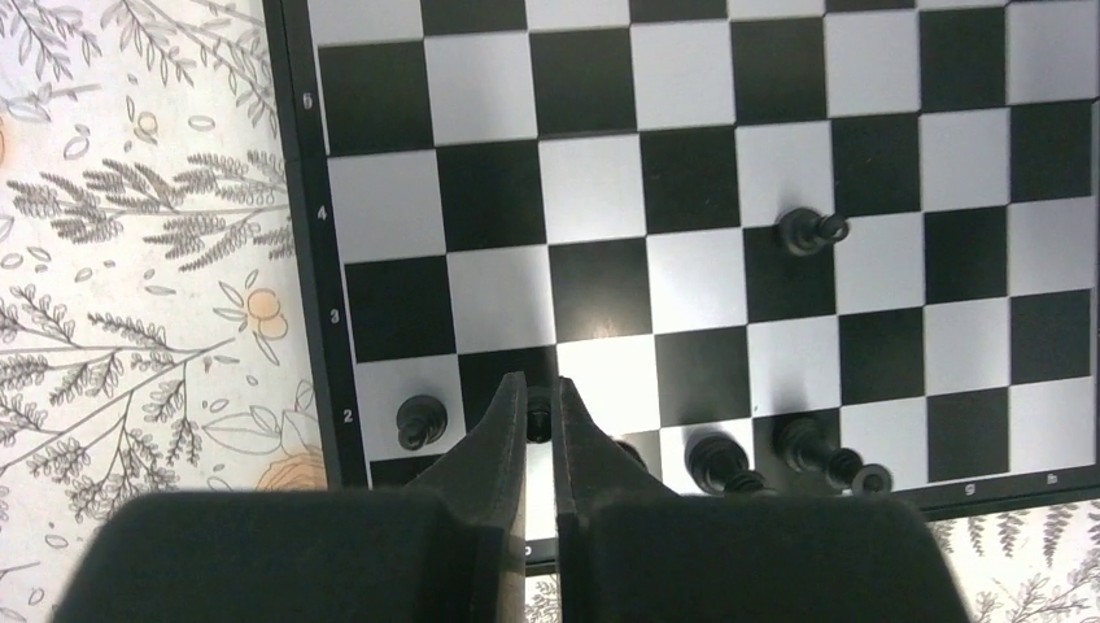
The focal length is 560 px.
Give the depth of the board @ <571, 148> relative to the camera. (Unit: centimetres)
17 cm

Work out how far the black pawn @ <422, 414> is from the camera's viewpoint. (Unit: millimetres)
170 mm

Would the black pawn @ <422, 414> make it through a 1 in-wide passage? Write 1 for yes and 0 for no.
1

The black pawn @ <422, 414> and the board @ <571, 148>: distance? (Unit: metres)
0.09 m

